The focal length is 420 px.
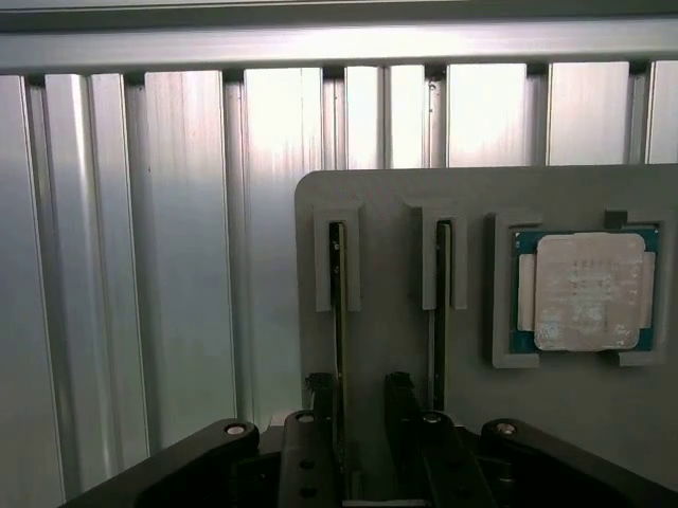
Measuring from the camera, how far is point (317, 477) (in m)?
0.08

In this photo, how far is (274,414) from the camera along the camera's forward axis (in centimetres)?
17.7

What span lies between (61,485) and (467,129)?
0.23 meters

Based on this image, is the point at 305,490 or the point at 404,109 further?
the point at 404,109

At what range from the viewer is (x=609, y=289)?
0.476 ft

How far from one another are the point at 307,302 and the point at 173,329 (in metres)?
0.06

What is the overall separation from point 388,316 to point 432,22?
115 millimetres

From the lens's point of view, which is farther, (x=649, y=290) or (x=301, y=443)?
(x=649, y=290)

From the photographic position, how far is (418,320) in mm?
159

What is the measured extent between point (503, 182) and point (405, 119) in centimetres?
4.5

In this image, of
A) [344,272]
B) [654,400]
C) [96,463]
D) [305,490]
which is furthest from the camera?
[96,463]

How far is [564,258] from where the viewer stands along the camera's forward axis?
144 mm

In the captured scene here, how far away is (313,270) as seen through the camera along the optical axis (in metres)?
0.16

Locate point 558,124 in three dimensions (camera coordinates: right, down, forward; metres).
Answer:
(0.086, -0.053, 0.161)

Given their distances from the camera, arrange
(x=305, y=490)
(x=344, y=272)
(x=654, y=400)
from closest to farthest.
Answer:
(x=305, y=490)
(x=344, y=272)
(x=654, y=400)

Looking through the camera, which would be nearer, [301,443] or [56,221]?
[301,443]

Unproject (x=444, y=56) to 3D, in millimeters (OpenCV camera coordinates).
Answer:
(41, -78, 160)

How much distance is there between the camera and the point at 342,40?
0.16 m

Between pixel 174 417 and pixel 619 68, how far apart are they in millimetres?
230

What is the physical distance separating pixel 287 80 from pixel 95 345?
0.14 meters

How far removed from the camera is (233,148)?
0.17 meters

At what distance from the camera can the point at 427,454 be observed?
0.294 feet

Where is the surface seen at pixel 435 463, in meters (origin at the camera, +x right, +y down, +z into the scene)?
(0.020, 0.042, 0.086)
